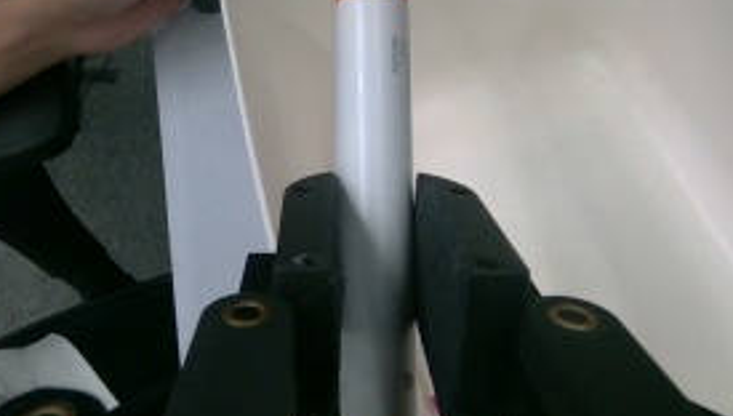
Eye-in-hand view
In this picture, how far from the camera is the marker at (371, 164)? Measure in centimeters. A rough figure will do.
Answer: 10 centimeters.
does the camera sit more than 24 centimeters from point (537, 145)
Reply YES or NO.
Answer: YES.
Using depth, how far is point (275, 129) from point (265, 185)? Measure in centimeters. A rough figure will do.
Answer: Roughly 4 centimeters.
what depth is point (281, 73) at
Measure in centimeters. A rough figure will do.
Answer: I'd say 23 centimeters.
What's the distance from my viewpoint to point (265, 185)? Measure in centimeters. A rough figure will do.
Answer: I'd say 16 centimeters.
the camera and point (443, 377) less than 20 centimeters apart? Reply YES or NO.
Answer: YES.
